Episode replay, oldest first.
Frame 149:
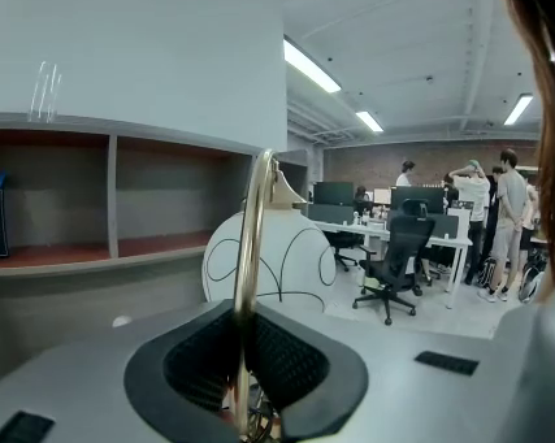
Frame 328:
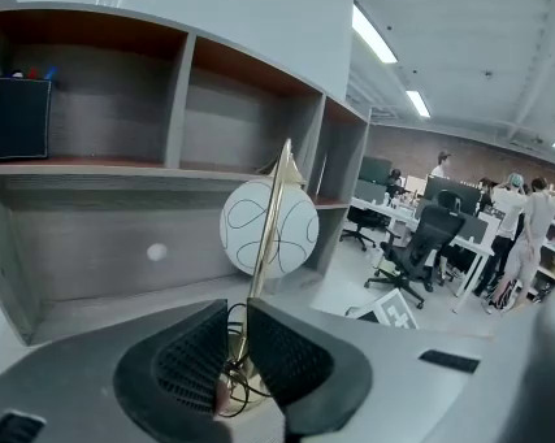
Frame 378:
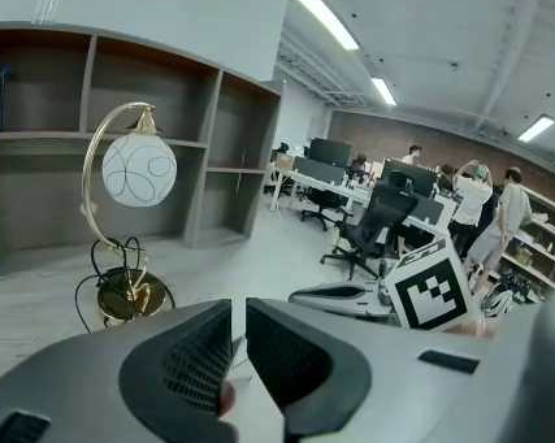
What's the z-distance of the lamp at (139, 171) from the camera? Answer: It's roughly 0.22 metres from the lens.
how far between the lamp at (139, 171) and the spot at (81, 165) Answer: About 0.29 metres.
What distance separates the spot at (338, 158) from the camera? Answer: About 2.28 metres.
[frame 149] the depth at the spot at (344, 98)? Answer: The spot at (344, 98) sits about 2.61 metres away.
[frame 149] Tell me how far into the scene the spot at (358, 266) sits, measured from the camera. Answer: Close to 2.70 metres.
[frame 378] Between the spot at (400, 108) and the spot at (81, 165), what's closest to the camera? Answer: Closer: the spot at (81, 165)
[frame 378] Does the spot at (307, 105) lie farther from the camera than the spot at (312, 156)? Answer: Yes.
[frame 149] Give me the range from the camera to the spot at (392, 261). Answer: Estimated at 1.54 metres.
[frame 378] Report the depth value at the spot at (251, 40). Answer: 0.49 metres.
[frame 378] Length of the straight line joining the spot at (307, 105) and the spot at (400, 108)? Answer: Just about 1.93 metres.
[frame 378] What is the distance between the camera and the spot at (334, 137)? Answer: Its depth is about 4.31 metres.
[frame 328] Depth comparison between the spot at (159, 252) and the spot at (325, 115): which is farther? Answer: The spot at (325, 115), I'd say.
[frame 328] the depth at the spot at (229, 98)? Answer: Looks like 0.35 metres.
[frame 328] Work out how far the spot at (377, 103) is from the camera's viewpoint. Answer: About 3.17 metres from the camera.
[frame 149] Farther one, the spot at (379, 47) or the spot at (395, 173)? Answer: The spot at (395, 173) is the farther one.
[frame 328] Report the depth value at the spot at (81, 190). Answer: I'd say 0.23 metres.
